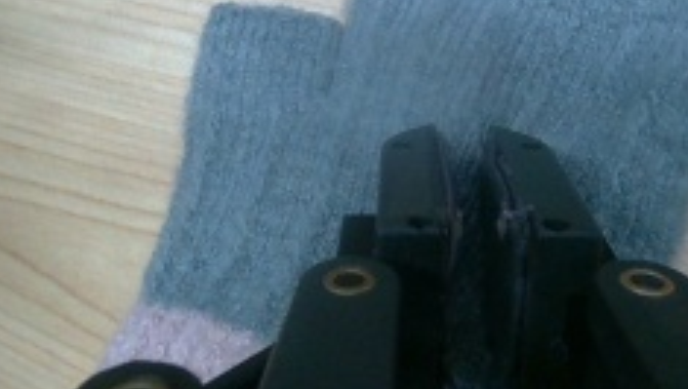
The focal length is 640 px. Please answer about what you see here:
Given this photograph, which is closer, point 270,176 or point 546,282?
point 546,282

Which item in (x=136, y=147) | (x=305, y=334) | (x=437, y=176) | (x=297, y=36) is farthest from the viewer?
(x=136, y=147)

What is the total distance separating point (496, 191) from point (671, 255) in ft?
0.103

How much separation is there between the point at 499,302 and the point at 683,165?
0.118ft

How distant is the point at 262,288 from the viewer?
99 mm

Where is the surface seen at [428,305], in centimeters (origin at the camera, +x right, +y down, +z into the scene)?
(1.0, 1.3, 7.5)

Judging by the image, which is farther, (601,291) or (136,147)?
(136,147)

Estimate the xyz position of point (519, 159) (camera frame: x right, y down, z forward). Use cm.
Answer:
(2.4, -0.5, 8.6)

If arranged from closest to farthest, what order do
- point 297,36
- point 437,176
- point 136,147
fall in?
point 437,176, point 297,36, point 136,147

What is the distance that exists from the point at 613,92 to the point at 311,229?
51 mm

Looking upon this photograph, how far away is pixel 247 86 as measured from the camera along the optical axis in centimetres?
11.4

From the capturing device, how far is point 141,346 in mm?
105

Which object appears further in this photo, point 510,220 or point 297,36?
point 297,36

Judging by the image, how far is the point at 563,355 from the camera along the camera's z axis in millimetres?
73

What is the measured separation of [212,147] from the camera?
11.2 centimetres

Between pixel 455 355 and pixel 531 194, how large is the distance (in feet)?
0.079

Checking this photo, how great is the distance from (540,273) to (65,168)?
111mm

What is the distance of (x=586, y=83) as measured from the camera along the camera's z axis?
9.5 cm

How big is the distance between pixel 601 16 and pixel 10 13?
0.473 feet

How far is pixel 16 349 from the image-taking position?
13.0 cm

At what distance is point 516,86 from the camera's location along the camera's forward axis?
0.324 feet

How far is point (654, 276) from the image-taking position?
68 millimetres

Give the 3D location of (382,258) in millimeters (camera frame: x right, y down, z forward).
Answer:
(5, 7, 75)
